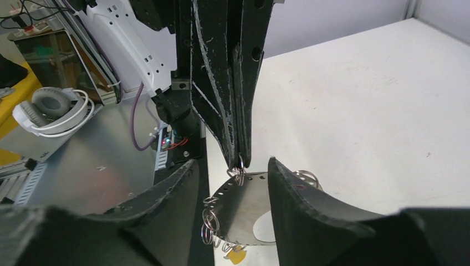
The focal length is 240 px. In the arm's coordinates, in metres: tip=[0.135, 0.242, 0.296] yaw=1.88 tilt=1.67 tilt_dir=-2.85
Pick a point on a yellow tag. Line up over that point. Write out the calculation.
Yellow tag: at (235, 255)
Where the gripper would land: below the picture
Offset right in the picture ≈ -0.065 m
Offset up in the picture ≈ 0.043 m
Picture right, in the arm's axes = (cos(yaw), sin(yaw)) = (cos(1.88), sin(1.88)) = (-0.304, 0.953)
Picture up, in the arm's axes = (-sin(yaw), cos(yaw)) = (-0.953, -0.304)
Move = offset right × picture right + offset up × picture up = -0.065 × (-0.304, 0.953) + 0.043 × (-0.953, -0.304) = (-0.021, -0.075) m
Goal = tip + move = (0.135, 0.242) + (-0.021, -0.075) = (0.114, 0.167) m
Length of the move = √((-0.021)² + (-0.075)²) = 0.078 m
Already lined up (within 0.02 m)? 0.078 ≥ 0.02, so no
